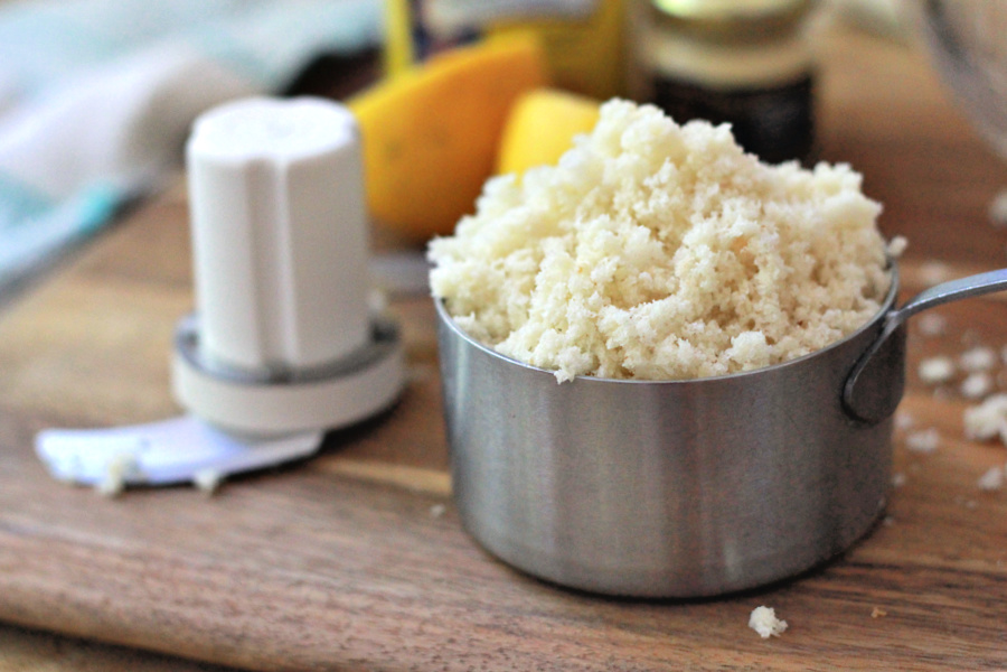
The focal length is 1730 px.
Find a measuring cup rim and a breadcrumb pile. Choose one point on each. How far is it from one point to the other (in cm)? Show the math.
Measuring cup rim: pixel (695, 380), depth ≈ 29.4 cm
Breadcrumb pile: pixel (664, 254), depth ≈ 30.8 cm
Offset in the image plane ≈ 2.2 cm
Depth offset = 30.8 - 29.4 = 1.4 cm
Straight-line distance = sqrt(offset in the image plane^2 + depth offset^2) = sqrt(2.2^2 + 1.4^2) = 2.6 cm
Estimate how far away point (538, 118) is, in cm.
43.3
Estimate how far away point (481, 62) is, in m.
0.46
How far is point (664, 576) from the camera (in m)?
0.31
